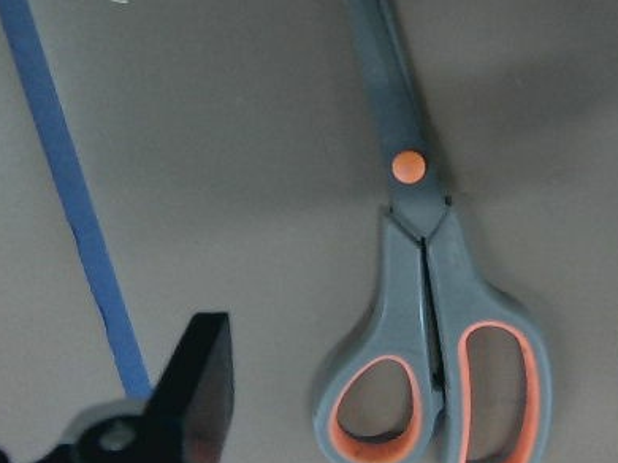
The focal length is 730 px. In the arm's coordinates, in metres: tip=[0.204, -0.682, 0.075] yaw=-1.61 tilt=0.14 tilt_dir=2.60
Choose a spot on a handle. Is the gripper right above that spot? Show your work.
Handle: pixel (396, 329)
Where the gripper would land: (422, 260)
Gap right in the picture ≈ -0.008 m
Gap up in the picture ≈ -0.023 m
Picture right, in the arm's axes = (cos(yaw), sin(yaw)) = (cos(-1.61), sin(-1.61)) = (-0.039, -0.999)
Picture up, in the arm's axes = (-sin(yaw), cos(yaw)) = (0.999, -0.039)
Move = gap right × picture right + gap up × picture up = -0.008 × (-0.039, -0.999) + (-0.023) × (0.999, -0.039) = (-0.023, 0.009) m
Target = tip + move = (0.204, -0.682) + (-0.023, 0.009) = (0.181, -0.673) m
Distance to move = √((-0.023)² + 0.009²) = 0.025 m
Lined up (within 0.02 m)? 0.025 ≥ 0.02, so no
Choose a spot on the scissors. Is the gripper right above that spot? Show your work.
Scissors: pixel (431, 292)
Where the gripper would land: (422, 260)
Gap right in the picture ≈ 0.004 m
Gap up in the picture ≈ -0.013 m
Picture right, in the arm's axes = (cos(yaw), sin(yaw)) = (cos(-1.61), sin(-1.61)) = (-0.039, -0.999)
Picture up, in the arm's axes = (-sin(yaw), cos(yaw)) = (0.999, -0.039)
Move = gap right × picture right + gap up × picture up = 0.004 × (-0.039, -0.999) + (-0.013) × (0.999, -0.039) = (-0.013, -0.003) m
Target = tip + move = (0.204, -0.682) + (-0.013, -0.003) = (0.191, -0.685) m
Distance to move = √((-0.013)² + (-0.003)²) = 0.013 m
Lined up (within 0.02 m)? 0.013 < 0.02, so yes
